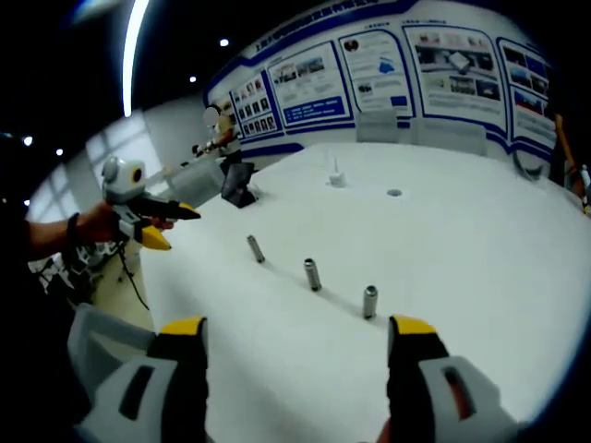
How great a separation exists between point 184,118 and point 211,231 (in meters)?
4.54

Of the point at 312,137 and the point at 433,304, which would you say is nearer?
the point at 433,304

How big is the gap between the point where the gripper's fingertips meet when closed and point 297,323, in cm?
12.9

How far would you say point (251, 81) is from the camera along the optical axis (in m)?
2.46

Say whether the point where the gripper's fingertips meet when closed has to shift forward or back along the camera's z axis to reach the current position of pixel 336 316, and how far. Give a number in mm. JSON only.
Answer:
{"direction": "forward", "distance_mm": 107}

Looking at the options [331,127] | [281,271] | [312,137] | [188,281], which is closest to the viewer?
[281,271]

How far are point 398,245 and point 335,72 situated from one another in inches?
91.07

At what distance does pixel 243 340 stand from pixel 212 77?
4.67 meters

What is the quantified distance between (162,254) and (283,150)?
290.8 cm

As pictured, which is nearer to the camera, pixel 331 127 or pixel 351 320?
pixel 351 320

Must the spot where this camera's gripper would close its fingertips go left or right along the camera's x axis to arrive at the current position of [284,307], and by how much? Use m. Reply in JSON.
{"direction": "left", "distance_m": 0.024}

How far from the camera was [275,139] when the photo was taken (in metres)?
3.00

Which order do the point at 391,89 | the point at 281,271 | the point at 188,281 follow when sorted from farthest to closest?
1. the point at 391,89
2. the point at 188,281
3. the point at 281,271

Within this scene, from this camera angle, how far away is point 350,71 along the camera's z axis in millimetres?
1574

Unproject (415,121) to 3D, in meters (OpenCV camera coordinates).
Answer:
(0.590, -0.546, 0.745)

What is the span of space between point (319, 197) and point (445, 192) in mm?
354

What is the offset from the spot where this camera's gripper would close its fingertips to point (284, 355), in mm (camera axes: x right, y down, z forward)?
(-21, 94, 75)

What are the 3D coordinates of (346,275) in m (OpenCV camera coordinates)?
(0.073, 0.072, 0.285)

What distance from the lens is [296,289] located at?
0.29 metres

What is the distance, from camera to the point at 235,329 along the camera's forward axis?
0.811 feet

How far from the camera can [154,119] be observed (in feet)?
9.47

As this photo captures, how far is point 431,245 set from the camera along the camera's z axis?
0.913 ft

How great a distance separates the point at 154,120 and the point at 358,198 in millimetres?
4736

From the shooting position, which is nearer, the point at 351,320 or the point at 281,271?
the point at 351,320

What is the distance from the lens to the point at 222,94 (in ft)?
10.02

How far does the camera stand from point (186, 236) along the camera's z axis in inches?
21.69

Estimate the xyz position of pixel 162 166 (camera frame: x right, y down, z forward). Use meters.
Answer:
(-3.015, -1.372, 3.343)
